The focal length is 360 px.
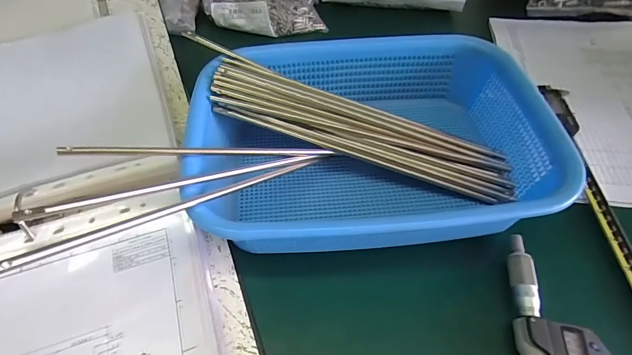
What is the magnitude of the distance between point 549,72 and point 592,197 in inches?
7.05

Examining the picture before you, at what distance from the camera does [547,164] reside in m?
0.280

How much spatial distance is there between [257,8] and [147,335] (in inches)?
15.14

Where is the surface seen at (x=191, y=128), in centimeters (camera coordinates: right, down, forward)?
(-9.9, -3.9, 28.9)

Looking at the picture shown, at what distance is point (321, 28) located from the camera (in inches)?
19.10

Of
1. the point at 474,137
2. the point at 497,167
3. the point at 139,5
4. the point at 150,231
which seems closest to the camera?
the point at 150,231

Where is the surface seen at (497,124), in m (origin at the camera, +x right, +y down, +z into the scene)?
(0.172, -0.050, 0.343)

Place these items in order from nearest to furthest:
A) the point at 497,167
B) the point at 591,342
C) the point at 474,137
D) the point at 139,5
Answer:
the point at 591,342 < the point at 497,167 < the point at 474,137 < the point at 139,5

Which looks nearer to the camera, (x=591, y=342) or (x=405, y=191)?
(x=591, y=342)

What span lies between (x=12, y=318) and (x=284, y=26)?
0.403 metres

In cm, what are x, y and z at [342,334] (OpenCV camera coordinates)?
(1.9, 11.6, 26.7)

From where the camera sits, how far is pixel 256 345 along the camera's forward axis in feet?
0.844

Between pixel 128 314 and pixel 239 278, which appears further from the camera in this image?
pixel 239 278

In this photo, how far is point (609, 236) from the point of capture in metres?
0.295

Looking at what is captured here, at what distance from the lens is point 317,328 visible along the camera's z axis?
10.68 inches

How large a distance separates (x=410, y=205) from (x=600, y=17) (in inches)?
15.11

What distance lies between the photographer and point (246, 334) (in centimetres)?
26.1

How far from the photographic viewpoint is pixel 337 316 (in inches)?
10.92

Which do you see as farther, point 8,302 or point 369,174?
point 369,174

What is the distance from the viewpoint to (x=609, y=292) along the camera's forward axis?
27.6 centimetres

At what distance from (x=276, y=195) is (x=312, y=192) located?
3.4 centimetres

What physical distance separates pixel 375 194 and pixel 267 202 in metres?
0.101

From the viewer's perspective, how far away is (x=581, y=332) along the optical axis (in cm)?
23.9
